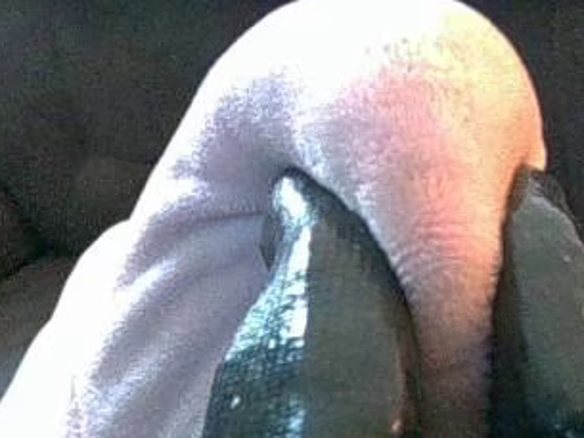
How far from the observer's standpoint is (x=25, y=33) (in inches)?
31.89

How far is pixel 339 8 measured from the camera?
8.8 centimetres

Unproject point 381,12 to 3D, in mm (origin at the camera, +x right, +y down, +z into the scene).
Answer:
(10, -23, 83)

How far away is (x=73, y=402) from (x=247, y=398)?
6.2 cm

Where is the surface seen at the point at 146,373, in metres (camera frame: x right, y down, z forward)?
(-0.020, 0.021, 0.109)

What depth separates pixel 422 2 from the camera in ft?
0.278

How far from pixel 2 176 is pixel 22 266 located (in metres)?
0.102

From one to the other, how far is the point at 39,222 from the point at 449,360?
84.6 centimetres

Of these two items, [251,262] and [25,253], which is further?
[25,253]

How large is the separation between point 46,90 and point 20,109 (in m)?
0.046

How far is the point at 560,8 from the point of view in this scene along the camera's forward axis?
50.9 cm

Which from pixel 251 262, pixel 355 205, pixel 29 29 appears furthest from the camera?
pixel 29 29

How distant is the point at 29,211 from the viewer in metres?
0.862

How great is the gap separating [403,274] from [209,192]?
47 millimetres

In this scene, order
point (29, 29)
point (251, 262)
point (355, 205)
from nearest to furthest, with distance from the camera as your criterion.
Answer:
point (355, 205) → point (251, 262) → point (29, 29)

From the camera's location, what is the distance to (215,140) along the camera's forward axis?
0.345 feet

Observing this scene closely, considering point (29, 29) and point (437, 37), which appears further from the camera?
point (29, 29)

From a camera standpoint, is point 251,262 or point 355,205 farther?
point 251,262

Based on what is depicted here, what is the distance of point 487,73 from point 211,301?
0.050 m

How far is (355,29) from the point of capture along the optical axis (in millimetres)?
82

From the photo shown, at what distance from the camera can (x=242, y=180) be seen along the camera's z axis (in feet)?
0.335

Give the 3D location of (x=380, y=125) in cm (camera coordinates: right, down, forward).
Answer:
(0.8, -0.9, 7.2)

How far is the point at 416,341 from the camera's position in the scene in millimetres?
66
